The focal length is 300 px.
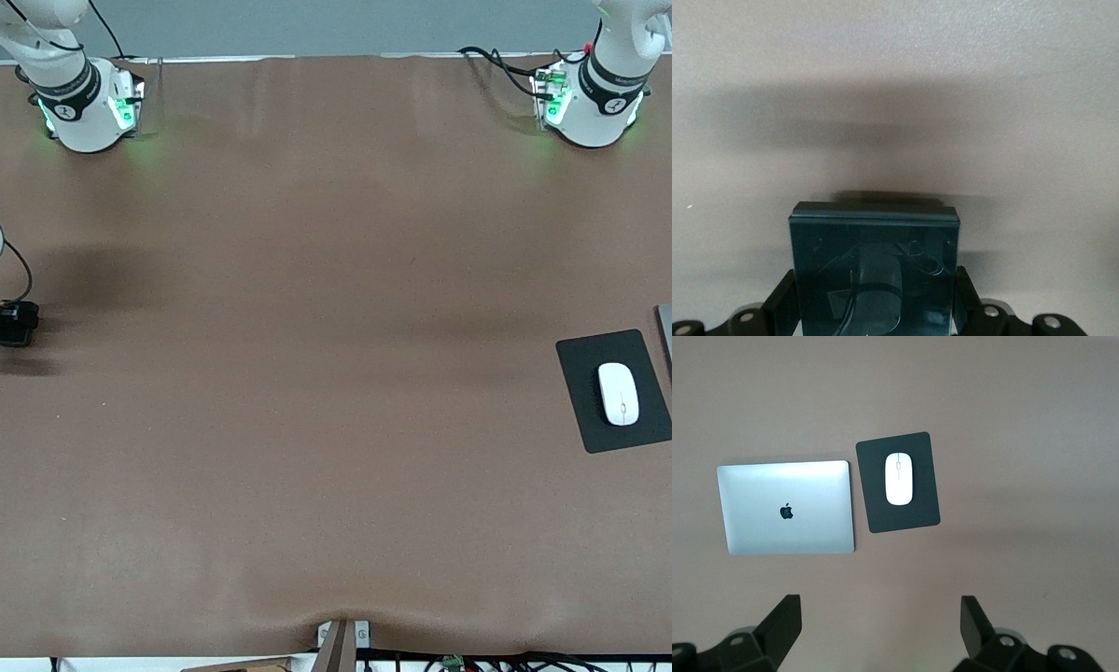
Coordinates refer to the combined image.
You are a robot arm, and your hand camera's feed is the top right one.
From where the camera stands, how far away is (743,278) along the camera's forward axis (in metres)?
0.170

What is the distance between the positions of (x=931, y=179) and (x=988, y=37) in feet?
0.216

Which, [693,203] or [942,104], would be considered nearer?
[942,104]

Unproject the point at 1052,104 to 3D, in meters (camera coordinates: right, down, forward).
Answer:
(0.068, -0.027, 0.129)

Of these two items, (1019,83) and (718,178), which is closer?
(1019,83)

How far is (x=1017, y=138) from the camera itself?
13.4 centimetres

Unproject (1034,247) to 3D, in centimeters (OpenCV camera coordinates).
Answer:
(7.1, 4.1, 15.1)

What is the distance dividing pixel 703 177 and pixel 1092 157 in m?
0.188

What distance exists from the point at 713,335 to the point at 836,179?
77 mm

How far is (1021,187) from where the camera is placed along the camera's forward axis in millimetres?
142

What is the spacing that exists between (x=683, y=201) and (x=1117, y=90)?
21.4cm

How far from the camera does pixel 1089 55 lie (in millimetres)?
121

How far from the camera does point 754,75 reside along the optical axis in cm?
13.3

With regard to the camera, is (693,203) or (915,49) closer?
(915,49)

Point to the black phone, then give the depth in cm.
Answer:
[875,276], 13.0 cm

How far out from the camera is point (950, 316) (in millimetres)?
134

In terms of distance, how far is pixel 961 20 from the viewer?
0.121 m

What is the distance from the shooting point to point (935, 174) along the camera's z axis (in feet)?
0.468
